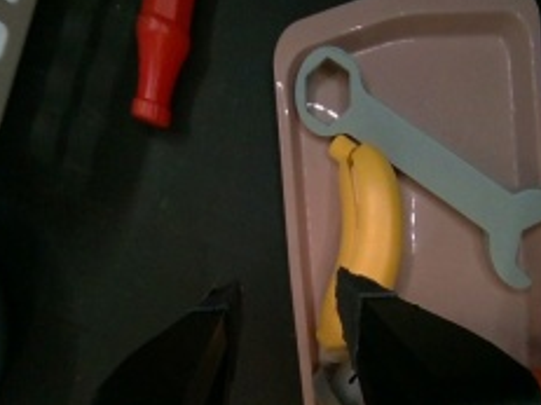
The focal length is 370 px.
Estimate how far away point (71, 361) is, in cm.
23.8
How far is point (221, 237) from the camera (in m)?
0.227
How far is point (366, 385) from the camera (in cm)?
11.8
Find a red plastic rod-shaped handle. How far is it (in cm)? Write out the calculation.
Location: (172, 33)
Edges: (137, 31), (188, 39)
Apparent size = sqrt((188 - 137)^2 + (39 - 31)^2) = 52 px
Real size ≈ 2.7 cm
Depth = focal length * real size / apparent size = 370 * 2.7 / 52 = 19.2 cm
